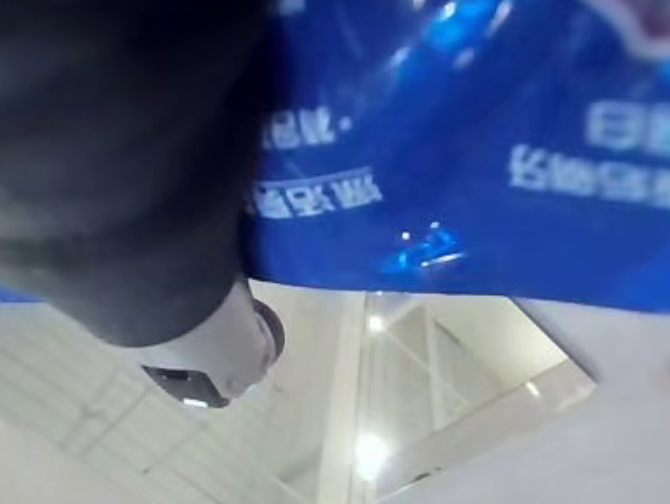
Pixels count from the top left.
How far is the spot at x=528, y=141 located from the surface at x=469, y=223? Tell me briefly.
Estimated: 0.015 meters.
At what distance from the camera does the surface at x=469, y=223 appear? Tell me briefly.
Somewhere near 0.080 meters.
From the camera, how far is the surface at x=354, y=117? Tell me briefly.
Roughly 0.076 meters from the viewpoint.
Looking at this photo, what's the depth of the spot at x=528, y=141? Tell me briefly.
Close to 0.069 meters.
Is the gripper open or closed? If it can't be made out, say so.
Can't tell from this view
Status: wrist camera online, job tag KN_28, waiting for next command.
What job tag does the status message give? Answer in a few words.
KN_28
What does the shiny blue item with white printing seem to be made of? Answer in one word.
Plastic
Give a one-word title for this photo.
Close-up
